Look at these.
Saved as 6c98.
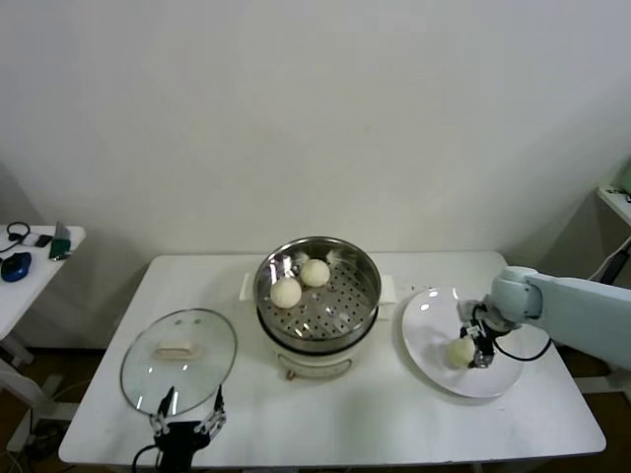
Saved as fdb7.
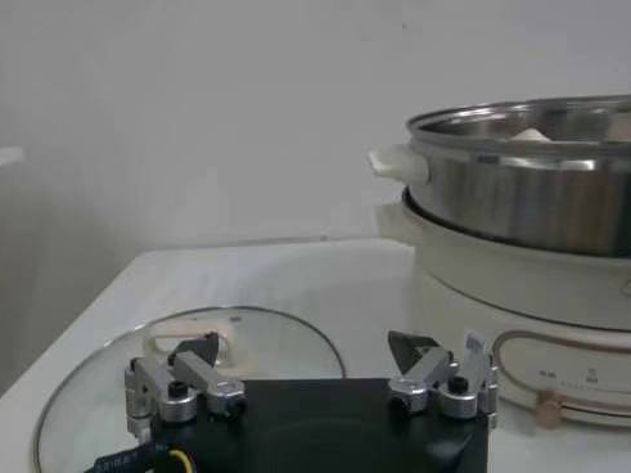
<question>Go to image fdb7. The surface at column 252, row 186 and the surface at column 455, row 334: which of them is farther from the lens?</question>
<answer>the surface at column 252, row 186</answer>
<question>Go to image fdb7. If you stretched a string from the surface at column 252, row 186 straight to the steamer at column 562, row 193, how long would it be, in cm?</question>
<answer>50.9 centimetres</answer>
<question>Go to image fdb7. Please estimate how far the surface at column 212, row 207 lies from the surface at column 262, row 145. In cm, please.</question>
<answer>13.9 centimetres</answer>
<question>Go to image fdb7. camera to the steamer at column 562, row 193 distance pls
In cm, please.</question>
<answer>27.7 centimetres</answer>
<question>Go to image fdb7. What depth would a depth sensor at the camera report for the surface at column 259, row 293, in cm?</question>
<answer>56.9 centimetres</answer>
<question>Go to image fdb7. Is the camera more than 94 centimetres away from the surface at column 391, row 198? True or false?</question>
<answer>false</answer>
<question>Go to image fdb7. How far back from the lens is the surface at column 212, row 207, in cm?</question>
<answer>72.2 centimetres</answer>
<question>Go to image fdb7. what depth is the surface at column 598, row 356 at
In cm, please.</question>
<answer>30.1 centimetres</answer>
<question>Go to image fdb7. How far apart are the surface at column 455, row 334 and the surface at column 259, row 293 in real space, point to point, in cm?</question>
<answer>27.9 centimetres</answer>
